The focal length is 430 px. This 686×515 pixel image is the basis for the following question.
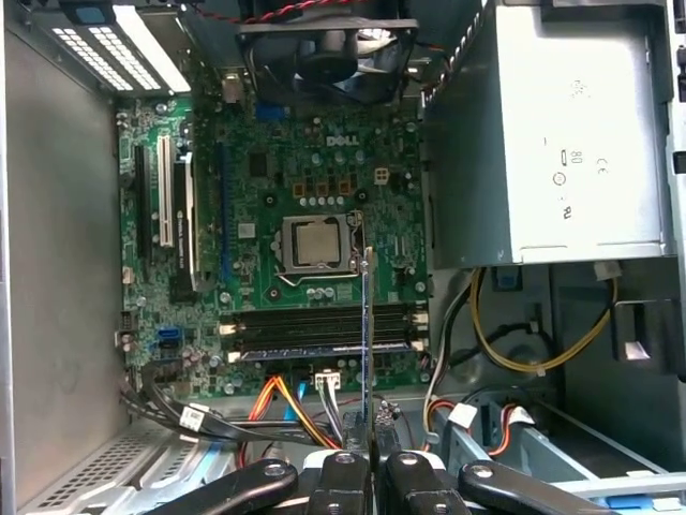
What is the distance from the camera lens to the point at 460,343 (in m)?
0.356

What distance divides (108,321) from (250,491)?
26.8cm

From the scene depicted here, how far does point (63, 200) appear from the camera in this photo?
0.271 meters

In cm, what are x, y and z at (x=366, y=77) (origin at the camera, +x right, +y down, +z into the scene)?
(1.6, -12.1, 27.5)

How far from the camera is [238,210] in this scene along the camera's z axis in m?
0.342

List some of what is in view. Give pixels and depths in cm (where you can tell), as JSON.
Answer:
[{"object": "sockets", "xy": [323, 327], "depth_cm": 33.5}, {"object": "ram", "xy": [367, 334]}]

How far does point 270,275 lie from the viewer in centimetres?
34.0

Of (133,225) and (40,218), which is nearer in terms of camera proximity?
(40,218)

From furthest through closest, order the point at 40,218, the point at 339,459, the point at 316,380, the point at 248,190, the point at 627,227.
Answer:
the point at 248,190
the point at 316,380
the point at 40,218
the point at 627,227
the point at 339,459

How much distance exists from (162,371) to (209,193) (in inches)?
5.16

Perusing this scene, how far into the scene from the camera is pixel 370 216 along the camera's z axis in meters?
0.346

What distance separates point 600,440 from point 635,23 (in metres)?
0.235

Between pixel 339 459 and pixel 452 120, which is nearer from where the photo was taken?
pixel 339 459

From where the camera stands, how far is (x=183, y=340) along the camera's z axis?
0.334m

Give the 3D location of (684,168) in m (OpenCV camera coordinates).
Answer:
(0.164, -0.045, 0.201)

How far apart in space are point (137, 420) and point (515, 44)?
0.374m

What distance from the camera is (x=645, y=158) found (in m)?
0.209

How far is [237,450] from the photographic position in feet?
0.926
